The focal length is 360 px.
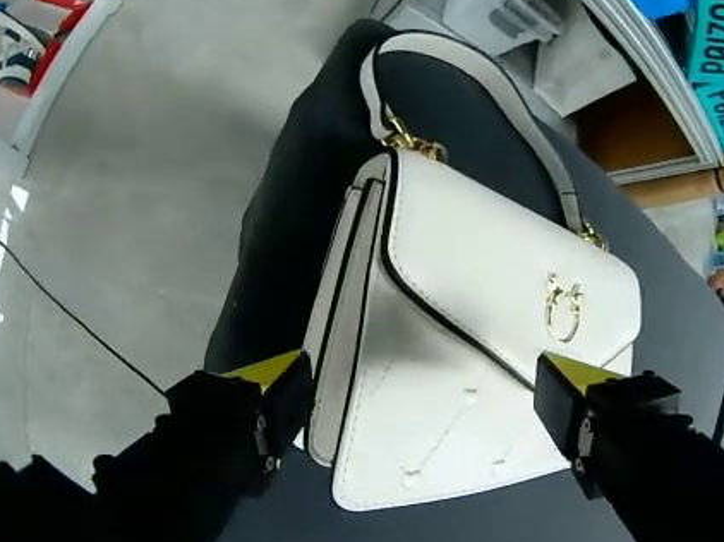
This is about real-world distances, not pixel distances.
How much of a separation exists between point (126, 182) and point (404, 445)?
92.3 centimetres

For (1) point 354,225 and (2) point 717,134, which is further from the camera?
(2) point 717,134

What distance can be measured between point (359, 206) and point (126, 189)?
876 mm

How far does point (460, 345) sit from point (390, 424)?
3.9 centimetres

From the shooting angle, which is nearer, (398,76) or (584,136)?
(398,76)

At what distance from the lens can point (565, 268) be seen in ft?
0.51

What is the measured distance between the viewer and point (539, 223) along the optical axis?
0.15 meters

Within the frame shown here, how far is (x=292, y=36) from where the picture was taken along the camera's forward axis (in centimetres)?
90.2

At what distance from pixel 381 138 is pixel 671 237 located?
2995mm

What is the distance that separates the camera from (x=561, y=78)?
3.357 ft

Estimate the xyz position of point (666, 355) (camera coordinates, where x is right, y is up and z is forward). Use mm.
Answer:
(392, -128, 346)

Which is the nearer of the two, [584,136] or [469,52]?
[469,52]

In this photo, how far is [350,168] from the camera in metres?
0.18

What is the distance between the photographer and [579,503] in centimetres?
27.1

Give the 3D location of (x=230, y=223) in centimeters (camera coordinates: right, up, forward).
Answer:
(-33.1, 11.0, 86.5)

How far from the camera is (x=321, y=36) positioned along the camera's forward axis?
36.87 inches

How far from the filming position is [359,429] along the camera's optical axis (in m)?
0.11

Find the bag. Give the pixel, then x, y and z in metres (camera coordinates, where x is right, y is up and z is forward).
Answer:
[467, 340], at (0.038, -0.026, 0.129)
